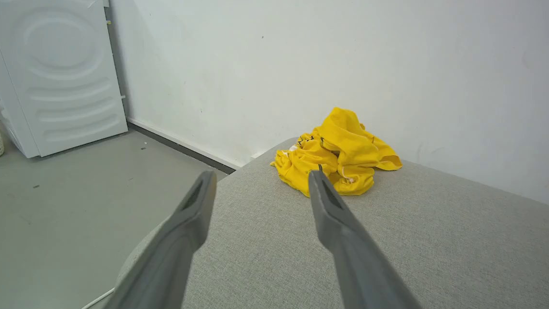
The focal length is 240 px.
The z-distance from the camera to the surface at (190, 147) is 1182mm.
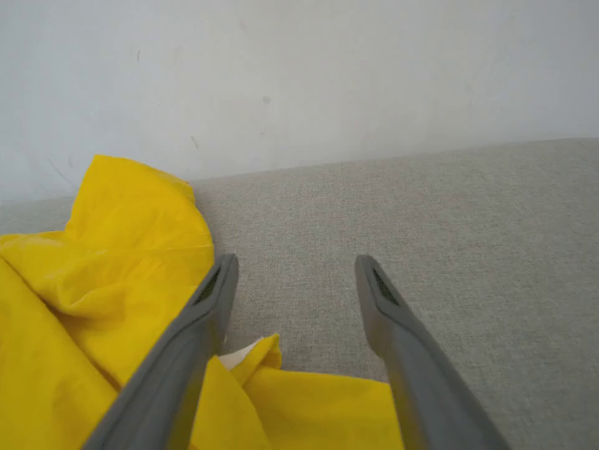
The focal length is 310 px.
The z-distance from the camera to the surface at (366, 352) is 165mm.
